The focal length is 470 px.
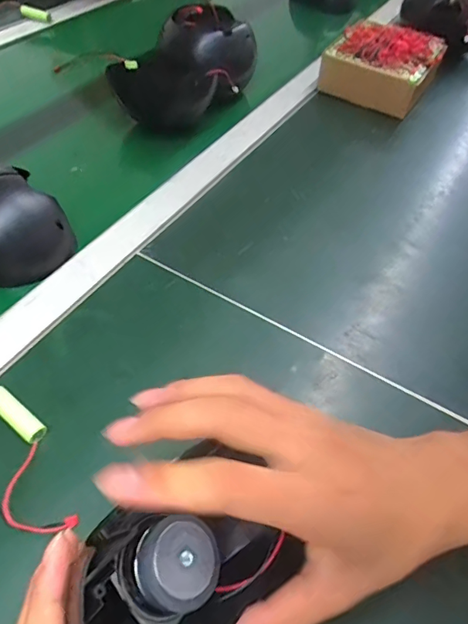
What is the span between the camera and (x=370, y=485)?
210 millimetres

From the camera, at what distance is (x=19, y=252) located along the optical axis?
41.9cm

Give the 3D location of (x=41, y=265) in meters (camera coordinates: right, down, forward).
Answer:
(-0.178, -0.043, 0.433)

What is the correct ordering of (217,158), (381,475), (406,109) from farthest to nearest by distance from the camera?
(406,109) → (217,158) → (381,475)

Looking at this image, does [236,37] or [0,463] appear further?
[236,37]

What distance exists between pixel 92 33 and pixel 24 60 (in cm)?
24.0

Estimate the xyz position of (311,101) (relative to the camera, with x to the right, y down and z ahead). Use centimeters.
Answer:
(11.0, -29.9, 66.5)

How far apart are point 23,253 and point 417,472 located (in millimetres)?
363

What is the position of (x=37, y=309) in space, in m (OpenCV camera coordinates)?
(-0.167, -0.002, 0.398)

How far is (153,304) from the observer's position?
1.356 feet

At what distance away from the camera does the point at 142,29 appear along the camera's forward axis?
97.7cm

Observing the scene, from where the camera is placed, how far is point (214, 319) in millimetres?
408

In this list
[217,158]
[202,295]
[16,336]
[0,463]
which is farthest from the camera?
[217,158]

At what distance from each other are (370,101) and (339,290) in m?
0.359

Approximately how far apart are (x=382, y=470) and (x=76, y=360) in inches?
9.77

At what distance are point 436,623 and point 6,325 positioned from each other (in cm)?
36.6

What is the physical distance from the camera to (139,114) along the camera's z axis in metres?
0.587

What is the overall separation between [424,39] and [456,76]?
0.876ft

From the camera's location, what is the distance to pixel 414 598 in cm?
27.6

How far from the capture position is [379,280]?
44.2 cm

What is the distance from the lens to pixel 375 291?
43.8 centimetres

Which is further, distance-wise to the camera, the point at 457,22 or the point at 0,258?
the point at 457,22
